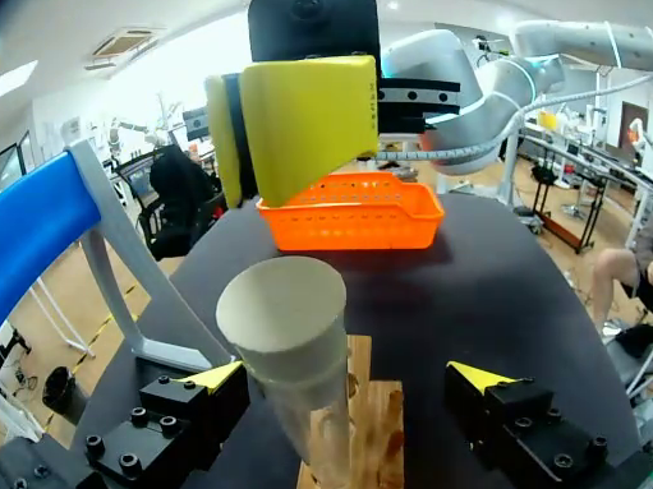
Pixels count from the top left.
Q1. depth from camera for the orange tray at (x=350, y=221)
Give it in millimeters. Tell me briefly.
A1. About 406 mm.

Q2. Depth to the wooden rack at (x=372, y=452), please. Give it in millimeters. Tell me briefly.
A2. Roughly 170 mm from the viewpoint.

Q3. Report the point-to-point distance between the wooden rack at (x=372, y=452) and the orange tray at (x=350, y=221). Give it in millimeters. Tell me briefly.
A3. ~311 mm

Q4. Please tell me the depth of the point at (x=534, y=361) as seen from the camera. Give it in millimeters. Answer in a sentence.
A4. The point at (x=534, y=361) sits about 221 mm away.

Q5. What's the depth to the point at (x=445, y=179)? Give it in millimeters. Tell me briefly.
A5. Roughly 1791 mm from the viewpoint.

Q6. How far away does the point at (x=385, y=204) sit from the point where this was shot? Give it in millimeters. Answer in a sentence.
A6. That's 379 mm.

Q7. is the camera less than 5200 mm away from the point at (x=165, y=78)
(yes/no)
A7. Yes

